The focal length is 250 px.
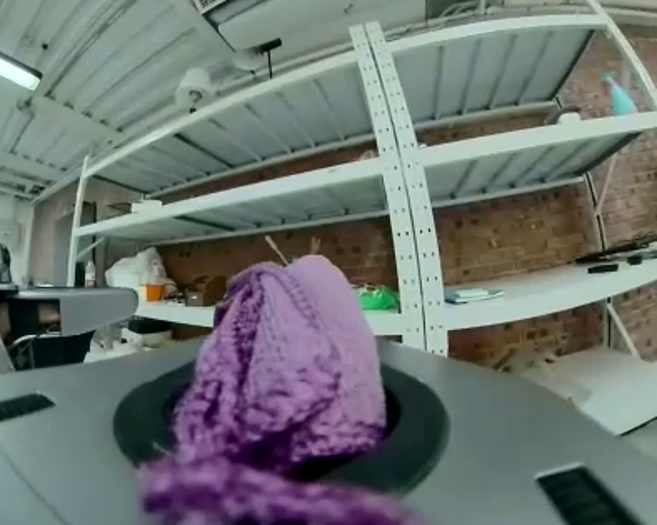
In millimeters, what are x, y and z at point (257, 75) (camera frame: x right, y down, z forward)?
(-469, -1299, 1396)

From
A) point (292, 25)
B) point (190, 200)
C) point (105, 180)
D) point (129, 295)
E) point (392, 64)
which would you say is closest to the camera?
point (129, 295)

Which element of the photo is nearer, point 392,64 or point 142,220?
point 392,64

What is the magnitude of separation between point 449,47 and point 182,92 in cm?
127.1

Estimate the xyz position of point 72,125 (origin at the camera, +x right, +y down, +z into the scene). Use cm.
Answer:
(-286.1, -139.5, 165.5)

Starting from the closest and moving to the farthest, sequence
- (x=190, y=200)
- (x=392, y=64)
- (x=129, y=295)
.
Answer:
1. (x=129, y=295)
2. (x=392, y=64)
3. (x=190, y=200)

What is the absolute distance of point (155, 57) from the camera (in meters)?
1.284

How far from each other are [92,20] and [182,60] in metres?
0.796

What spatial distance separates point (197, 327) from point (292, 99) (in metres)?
1.551

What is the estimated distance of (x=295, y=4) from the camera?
0.913 metres

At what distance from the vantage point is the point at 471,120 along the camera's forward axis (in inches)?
45.99

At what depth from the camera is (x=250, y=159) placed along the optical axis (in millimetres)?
1436

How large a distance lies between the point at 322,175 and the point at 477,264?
94.3 centimetres

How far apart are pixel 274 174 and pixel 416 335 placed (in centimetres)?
126.3

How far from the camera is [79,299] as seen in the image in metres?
0.131

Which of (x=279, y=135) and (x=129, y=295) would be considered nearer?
(x=129, y=295)

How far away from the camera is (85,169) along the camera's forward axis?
3.896ft

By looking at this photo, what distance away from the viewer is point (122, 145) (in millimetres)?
1932

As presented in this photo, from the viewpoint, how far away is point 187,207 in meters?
0.856

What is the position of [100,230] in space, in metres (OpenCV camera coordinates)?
(-1.281, -0.117, 1.080)

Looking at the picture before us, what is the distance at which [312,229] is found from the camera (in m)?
1.419

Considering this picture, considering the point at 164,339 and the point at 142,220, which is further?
the point at 164,339

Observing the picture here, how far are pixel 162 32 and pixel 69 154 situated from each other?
9.252 ft
